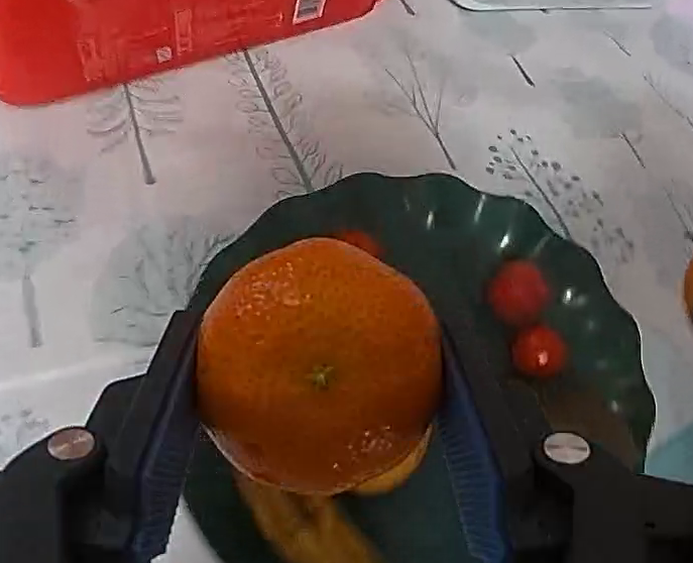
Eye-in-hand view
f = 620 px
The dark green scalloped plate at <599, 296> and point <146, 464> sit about 29 cm from each other.
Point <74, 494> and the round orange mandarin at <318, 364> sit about 4 cm from each other.
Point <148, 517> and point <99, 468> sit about 1 cm from each other.
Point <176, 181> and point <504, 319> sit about 20 cm from each other.
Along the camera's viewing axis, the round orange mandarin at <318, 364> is 10 cm out.
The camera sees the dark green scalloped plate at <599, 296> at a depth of 32 cm.
